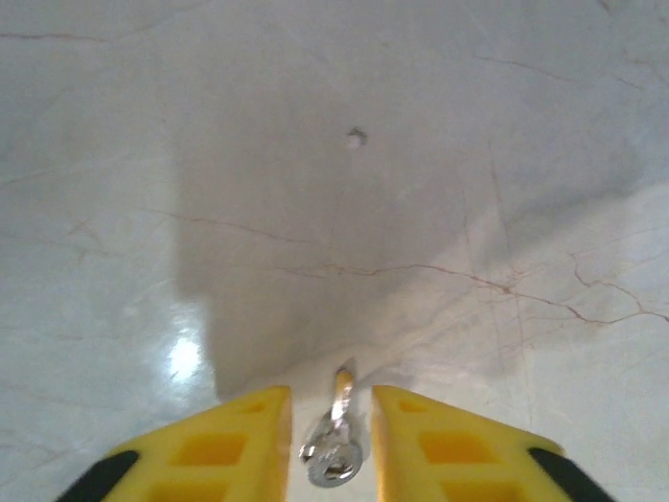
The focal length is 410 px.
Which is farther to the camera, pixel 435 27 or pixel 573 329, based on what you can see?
pixel 573 329

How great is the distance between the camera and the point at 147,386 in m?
0.102

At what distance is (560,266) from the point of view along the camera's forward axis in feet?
0.345

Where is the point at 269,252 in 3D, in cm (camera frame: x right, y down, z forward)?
(-1.4, 0.0, 9.6)

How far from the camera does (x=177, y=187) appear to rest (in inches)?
3.57

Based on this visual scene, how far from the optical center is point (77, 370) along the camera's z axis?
0.099m

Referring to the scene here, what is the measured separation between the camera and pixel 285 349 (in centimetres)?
10.3

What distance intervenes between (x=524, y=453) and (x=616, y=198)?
0.073m

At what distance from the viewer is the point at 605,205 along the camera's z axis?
10.2 cm

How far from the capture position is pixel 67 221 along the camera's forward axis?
0.090 m

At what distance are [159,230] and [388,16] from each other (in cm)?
6.8

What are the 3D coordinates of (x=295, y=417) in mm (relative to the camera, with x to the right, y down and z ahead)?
(-9, 44, 108)

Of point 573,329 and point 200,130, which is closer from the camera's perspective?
point 200,130

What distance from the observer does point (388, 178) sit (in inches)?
3.73

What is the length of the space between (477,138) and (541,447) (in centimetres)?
6.5
